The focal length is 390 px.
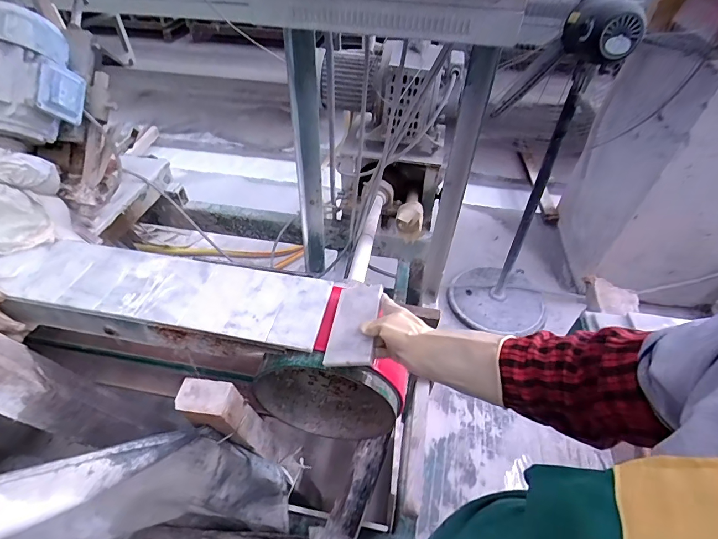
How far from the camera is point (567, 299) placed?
163.6cm

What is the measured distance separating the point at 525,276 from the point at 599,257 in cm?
33.3

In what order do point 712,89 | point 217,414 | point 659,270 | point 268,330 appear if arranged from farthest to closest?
point 659,270 > point 712,89 > point 268,330 > point 217,414

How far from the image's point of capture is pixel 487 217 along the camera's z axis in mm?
2061

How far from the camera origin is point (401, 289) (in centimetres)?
117.0

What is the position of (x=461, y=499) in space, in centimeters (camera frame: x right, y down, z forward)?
(29.3, 66.2, 112.1)

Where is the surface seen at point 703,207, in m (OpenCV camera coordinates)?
(1.145, -0.205, 1.296)

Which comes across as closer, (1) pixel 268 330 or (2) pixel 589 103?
(1) pixel 268 330

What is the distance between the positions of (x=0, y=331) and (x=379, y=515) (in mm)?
818

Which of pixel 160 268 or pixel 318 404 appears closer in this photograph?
pixel 160 268

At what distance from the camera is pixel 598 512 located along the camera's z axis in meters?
0.19

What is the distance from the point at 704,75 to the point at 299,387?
1.38 meters

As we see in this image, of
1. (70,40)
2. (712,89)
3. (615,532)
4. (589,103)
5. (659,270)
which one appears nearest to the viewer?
(615,532)

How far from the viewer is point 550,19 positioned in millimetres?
1419

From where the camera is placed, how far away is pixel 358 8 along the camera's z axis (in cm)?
52.2

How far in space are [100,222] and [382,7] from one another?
2.517 feet

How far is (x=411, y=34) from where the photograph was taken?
553 mm

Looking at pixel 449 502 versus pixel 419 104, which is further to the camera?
pixel 449 502

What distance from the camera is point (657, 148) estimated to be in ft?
4.04

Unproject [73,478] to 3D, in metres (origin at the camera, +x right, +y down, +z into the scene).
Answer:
(-0.407, 0.297, 0.556)

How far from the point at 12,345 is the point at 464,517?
0.74m

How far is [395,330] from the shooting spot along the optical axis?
1.697 feet

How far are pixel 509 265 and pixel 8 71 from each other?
1482mm
